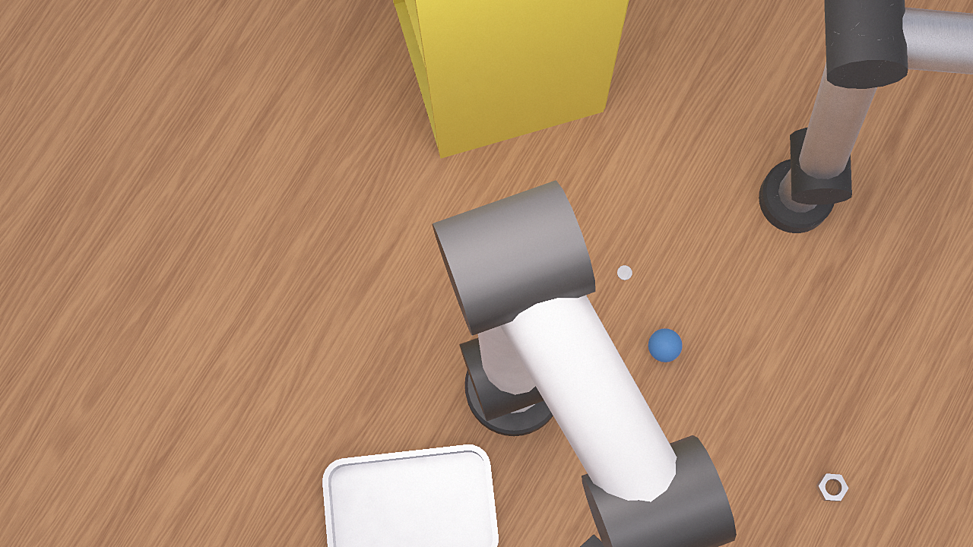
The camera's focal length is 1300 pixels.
Input: Does the nut seen at x=841, y=485 lie beyond 0.7 meters of the camera? (yes/no)
Output: Yes
Input: How far away does the coin seen at x=624, y=273 sit from the point where this was shot? Give it in meters.
Output: 1.68 meters
Input: What's the depth to the ball seen at x=665, y=345? Give it in meters.
Output: 1.62 meters
Input: Please compare pixel x=521, y=294 and pixel x=501, y=107 and say which is nearer to the camera.
Output: Pixel x=521, y=294
Input: Give me the range from the camera to pixel x=13, y=23. Give it in meters.
Output: 1.77 meters
Input: How far off is pixel x=804, y=167 from whoever took this picture? Give it in meters.
Output: 1.52 meters
